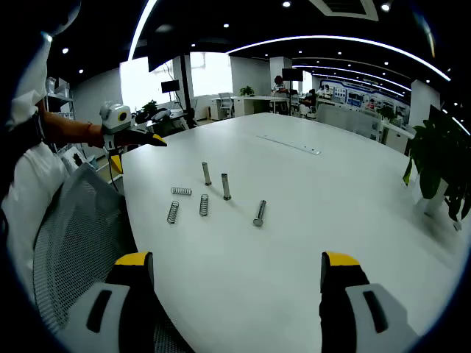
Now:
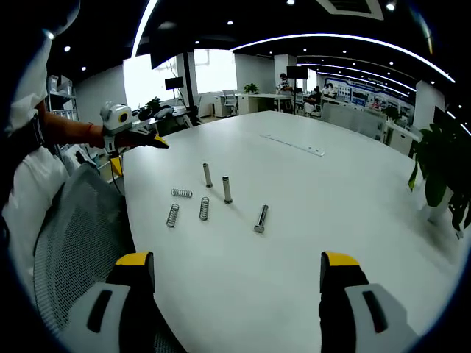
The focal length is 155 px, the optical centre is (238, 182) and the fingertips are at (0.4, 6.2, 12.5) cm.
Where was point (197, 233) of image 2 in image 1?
[197, 230]
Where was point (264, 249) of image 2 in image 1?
[263, 246]
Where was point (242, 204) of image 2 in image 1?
[241, 200]
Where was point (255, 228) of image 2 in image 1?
[254, 221]
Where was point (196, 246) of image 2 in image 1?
[196, 242]
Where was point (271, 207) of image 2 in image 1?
[269, 202]
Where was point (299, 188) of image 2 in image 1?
[296, 185]
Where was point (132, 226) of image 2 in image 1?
[132, 224]
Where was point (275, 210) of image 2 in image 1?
[273, 206]
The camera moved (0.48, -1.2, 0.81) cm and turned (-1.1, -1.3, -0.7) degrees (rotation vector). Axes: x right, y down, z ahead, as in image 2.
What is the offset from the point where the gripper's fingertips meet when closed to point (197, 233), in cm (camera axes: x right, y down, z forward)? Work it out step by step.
In image 1: (197, 230)
Lens distortion: small
Without the rotation = (197, 230) rotated by (1.1, 1.3, 0.7) degrees = (200, 226)
Shift in y = 226 − 233 = -7 px, too small to triangulate
Depth by eye ≈ 25.3 cm
Right of the camera ≈ -7.1 cm
Down from the camera ≈ 8.9 cm
From the fingertips = (right, down, depth) − fingertips = (-7.1, 8.9, 25.3) − (0.4, 6.2, 12.5) = (-7.5, 2.7, 12.8) cm
Would the fingertips close on that exact spot? no
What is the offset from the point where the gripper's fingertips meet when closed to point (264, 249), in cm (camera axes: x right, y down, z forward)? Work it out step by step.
In image 1: (263, 246)
Lens distortion: small
Without the rotation = (263, 246) rotated by (1.1, 1.3, 0.7) degrees = (266, 243)
Shift in y = 243 − 249 = -6 px, too small to triangulate
Depth by eye ≈ 22.0 cm
Right of the camera ≈ 4.0 cm
Down from the camera ≈ 10.3 cm
From the fingertips = (right, down, depth) − fingertips = (4.0, 10.3, 22.0) − (0.4, 6.2, 12.5) = (3.6, 4.1, 9.5) cm
Would the fingertips close on that exact spot? no
